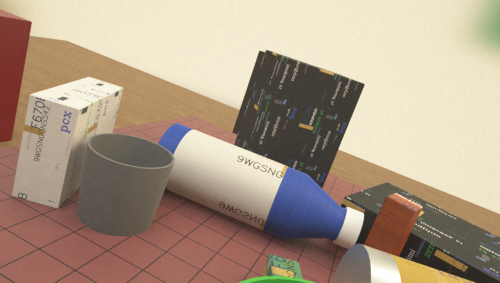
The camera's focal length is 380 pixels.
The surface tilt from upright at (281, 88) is 0 deg.
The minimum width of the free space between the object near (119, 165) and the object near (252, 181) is 1.9 centimetres.
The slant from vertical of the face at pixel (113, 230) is 5 deg.
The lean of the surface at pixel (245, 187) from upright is 18 deg.
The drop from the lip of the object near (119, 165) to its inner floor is 4.5 centimetres.
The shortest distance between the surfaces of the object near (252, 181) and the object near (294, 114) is 2.3 centimetres.
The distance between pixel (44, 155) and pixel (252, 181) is 13.8 centimetres.
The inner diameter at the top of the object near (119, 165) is 5.2 centimetres.
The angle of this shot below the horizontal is 14 deg.
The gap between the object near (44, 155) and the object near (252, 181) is 4.1 centimetres.
